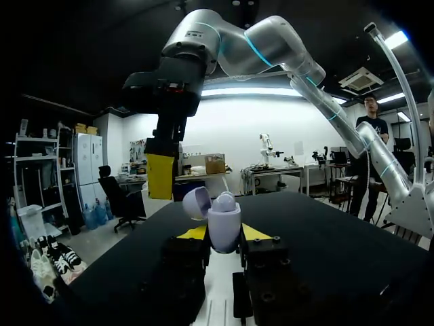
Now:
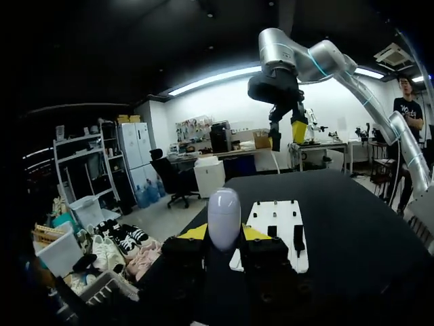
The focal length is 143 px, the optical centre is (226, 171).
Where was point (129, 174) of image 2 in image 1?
[78, 190]
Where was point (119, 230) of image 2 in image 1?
[56, 249]
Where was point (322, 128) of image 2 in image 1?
[277, 153]
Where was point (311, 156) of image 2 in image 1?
[265, 182]
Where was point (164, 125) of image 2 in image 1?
[119, 142]
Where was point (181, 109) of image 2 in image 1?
[137, 128]
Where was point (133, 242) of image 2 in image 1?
[66, 265]
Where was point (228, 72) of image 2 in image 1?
hidden
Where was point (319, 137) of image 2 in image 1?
[274, 162]
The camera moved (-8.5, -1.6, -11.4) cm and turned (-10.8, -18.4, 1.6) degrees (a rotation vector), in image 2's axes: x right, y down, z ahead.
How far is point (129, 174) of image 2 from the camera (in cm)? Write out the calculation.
Match in image 1: (78, 190)
Lens distortion: too large to triangulate
Estimated depth: about 267.2 cm
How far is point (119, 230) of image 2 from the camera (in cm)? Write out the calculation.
Match in image 1: (56, 249)
Lens distortion: too large to triangulate
Estimated depth: about 67.5 cm
